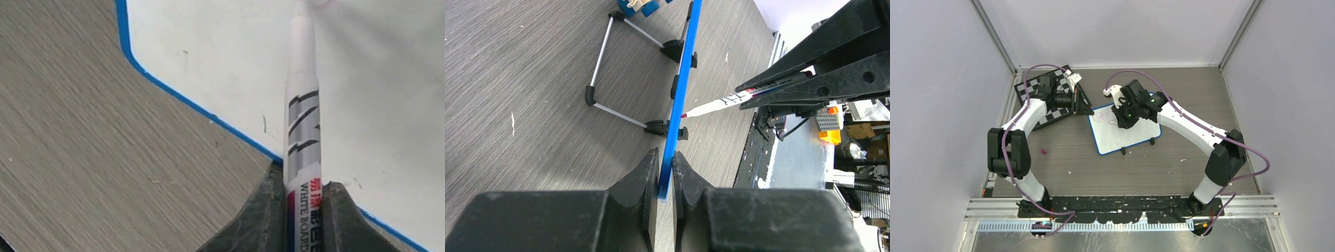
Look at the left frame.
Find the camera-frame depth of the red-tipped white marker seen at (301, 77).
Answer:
~14.2 cm
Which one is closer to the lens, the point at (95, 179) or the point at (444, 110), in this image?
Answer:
the point at (444, 110)
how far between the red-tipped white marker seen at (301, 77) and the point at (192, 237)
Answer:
~21.9 cm
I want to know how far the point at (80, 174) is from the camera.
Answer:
~34.9 cm
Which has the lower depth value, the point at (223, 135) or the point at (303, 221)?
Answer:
the point at (303, 221)
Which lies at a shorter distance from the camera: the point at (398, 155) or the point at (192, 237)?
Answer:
the point at (398, 155)
